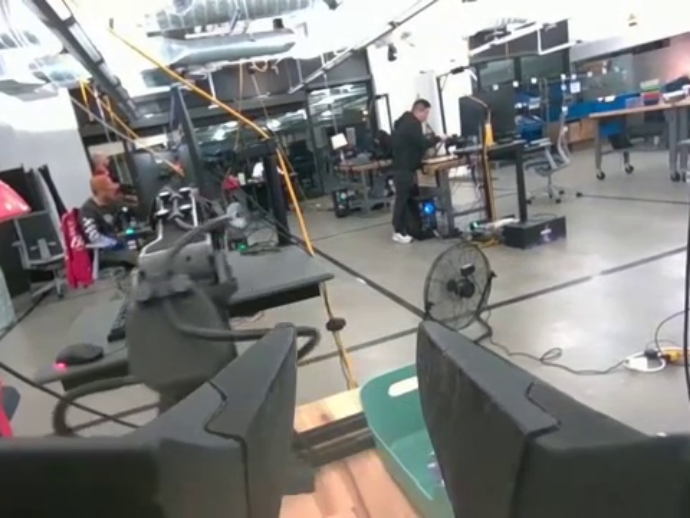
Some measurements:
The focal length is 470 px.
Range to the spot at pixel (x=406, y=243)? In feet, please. Measured from the camera, the spot at pixel (x=406, y=243) is 17.5 feet away.
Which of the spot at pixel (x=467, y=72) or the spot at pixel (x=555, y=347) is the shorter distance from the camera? Weighing the spot at pixel (x=467, y=72) against the spot at pixel (x=555, y=347) for camera distance, the nearer is the spot at pixel (x=555, y=347).
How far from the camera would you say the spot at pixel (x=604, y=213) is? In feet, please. In camera coordinates, the spot at pixel (x=604, y=213) has a depth of 16.9 feet.
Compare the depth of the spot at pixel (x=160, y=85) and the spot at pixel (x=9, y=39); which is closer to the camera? From the camera's viewpoint, the closer of the spot at pixel (x=160, y=85) and the spot at pixel (x=9, y=39) is the spot at pixel (x=9, y=39).
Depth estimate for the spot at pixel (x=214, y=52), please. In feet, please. From the lens, the spot at pixel (x=214, y=52) is about 16.7 feet away.
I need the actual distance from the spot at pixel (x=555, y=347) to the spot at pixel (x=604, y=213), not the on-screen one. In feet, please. The spot at pixel (x=555, y=347) and the spot at pixel (x=604, y=213) sit about 10.3 feet from each other.
